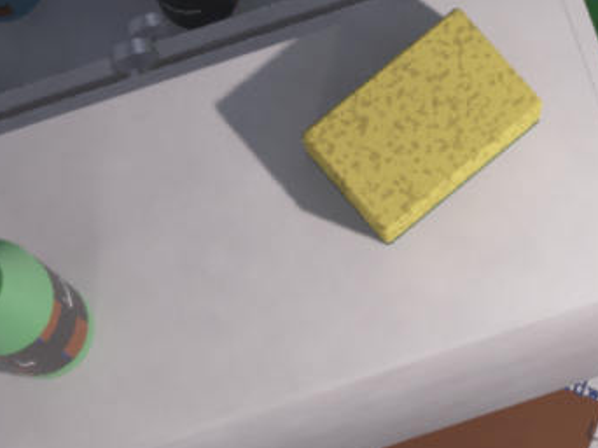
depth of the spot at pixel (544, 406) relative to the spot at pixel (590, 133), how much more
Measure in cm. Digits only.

39.3

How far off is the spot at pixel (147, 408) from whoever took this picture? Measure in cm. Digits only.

85.7

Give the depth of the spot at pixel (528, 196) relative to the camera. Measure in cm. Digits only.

86.2

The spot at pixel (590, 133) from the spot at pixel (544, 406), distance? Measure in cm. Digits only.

43.4

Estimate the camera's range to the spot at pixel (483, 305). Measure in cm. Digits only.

85.3

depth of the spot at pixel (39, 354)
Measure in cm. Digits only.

80.0

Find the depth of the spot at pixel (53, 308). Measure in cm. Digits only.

77.9

